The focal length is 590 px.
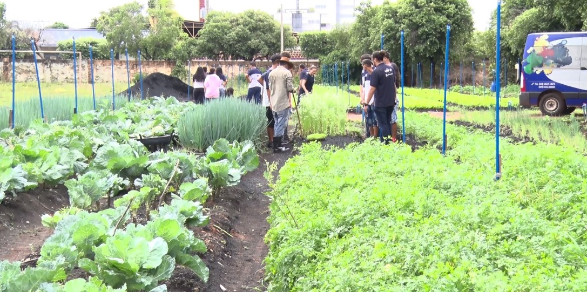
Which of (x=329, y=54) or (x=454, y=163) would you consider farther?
(x=329, y=54)

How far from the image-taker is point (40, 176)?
589 centimetres

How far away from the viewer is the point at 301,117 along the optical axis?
37.6 ft

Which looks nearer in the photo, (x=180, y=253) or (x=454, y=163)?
(x=180, y=253)

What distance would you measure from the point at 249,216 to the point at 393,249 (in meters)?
3.16

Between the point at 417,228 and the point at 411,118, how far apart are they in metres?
8.46

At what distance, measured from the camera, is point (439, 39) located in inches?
1244

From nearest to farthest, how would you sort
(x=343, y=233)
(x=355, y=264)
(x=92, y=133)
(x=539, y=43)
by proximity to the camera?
(x=355, y=264) < (x=343, y=233) < (x=92, y=133) < (x=539, y=43)

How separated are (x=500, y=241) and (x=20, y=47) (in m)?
46.3

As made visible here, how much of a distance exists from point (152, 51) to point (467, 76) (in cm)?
1950

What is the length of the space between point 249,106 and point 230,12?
39770mm

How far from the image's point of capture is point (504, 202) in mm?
4344

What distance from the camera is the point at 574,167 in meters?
5.48

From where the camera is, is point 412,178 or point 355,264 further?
point 412,178

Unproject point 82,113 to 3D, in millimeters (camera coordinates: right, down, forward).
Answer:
(-3906, -611, 10992)

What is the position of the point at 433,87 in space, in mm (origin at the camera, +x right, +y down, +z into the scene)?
(7847, -3260, 33125)

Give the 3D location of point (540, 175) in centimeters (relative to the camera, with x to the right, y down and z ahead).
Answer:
(225, 27, 539)

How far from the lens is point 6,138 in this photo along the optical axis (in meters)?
8.24

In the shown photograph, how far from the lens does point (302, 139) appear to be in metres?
11.3

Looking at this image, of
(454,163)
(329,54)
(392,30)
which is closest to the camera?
(454,163)

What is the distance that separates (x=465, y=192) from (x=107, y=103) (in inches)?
419

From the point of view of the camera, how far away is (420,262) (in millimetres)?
3123

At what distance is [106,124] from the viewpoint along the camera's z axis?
10.1m
